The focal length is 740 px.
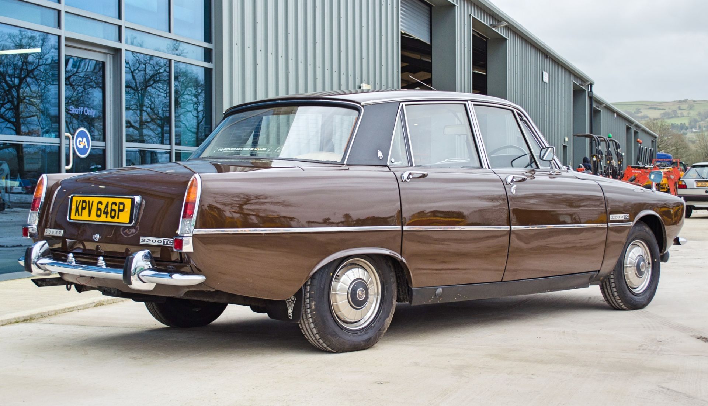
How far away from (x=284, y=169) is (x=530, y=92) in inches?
903

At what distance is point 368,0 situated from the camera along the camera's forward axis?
14500mm

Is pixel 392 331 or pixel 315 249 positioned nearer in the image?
pixel 315 249

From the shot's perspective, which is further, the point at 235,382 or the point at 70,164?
the point at 70,164

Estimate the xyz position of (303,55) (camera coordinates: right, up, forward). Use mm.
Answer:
(-835, 2445, 12211)

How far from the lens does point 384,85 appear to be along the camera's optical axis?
15.1 meters

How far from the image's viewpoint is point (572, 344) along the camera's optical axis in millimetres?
4707

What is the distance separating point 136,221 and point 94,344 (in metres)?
1.30

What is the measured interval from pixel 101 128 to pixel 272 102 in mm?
5038

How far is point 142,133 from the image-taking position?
9.77m

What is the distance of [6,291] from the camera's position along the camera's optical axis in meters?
7.16

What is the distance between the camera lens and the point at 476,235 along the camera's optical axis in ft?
15.8

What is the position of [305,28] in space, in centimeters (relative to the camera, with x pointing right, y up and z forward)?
(-81, 290, 1225)

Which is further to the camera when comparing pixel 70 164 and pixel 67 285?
pixel 70 164

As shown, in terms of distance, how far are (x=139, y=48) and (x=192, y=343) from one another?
6074mm

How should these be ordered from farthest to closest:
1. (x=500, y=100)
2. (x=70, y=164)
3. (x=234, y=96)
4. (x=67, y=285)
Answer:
1. (x=234, y=96)
2. (x=70, y=164)
3. (x=500, y=100)
4. (x=67, y=285)

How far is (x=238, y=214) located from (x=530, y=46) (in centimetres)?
2354

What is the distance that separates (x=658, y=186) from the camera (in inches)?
878

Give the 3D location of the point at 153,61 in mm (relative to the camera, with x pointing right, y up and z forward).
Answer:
(-2715, 1924, 9984)

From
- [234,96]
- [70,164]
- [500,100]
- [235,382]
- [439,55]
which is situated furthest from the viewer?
[439,55]

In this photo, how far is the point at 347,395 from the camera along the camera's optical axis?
343 cm

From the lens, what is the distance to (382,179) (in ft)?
14.5

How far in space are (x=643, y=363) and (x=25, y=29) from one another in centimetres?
730
